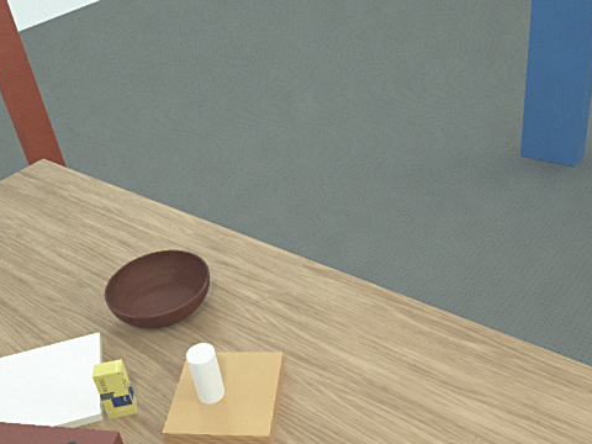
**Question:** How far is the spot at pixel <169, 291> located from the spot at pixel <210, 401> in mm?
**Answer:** 171 millimeters

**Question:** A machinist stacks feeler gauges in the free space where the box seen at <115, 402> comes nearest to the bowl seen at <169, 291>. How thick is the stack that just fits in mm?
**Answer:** 65 millimeters

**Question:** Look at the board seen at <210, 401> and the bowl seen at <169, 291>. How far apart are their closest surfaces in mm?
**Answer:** 39 millimeters

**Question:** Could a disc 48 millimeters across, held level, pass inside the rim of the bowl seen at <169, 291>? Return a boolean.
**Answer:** true

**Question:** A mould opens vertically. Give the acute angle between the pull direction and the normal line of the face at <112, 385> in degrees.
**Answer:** 90 degrees

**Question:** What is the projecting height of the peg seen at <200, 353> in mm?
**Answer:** 45 millimeters

